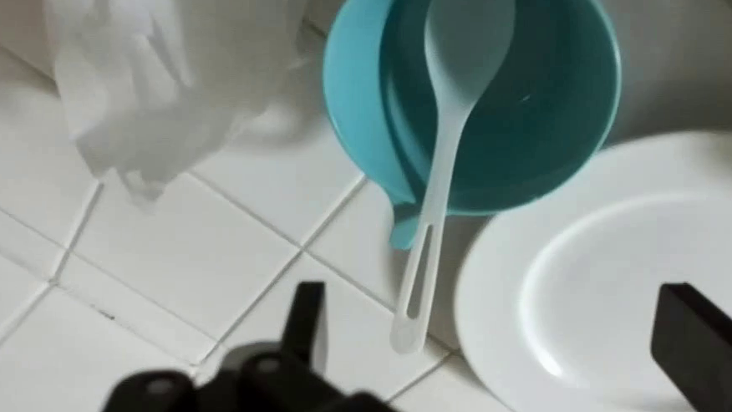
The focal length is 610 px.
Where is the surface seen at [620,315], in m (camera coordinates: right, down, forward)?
(0.131, 0.056, 0.310)

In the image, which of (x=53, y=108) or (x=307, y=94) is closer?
(x=307, y=94)

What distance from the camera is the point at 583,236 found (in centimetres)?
28.6

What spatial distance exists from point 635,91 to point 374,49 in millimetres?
110

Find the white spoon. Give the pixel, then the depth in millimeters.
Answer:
(450, 129), 234 millimeters

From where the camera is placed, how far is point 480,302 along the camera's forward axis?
0.31 metres

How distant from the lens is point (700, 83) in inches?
9.71

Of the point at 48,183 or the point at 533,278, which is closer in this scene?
the point at 533,278

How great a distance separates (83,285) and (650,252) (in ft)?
1.12

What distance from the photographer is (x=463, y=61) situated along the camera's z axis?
237 millimetres

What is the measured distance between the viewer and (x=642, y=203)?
0.27 metres

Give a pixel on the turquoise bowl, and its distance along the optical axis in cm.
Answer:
(355,83), 23.2 cm

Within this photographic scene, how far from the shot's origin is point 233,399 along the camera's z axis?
0.11 m

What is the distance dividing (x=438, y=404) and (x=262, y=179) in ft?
0.62

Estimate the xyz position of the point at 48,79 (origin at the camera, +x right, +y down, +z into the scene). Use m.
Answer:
(-0.164, -0.065, 0.323)

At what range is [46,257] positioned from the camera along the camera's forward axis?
0.40 metres

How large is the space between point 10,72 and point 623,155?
0.30m

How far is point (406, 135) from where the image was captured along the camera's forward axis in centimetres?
25.1

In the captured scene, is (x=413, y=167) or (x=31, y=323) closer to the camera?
(x=413, y=167)
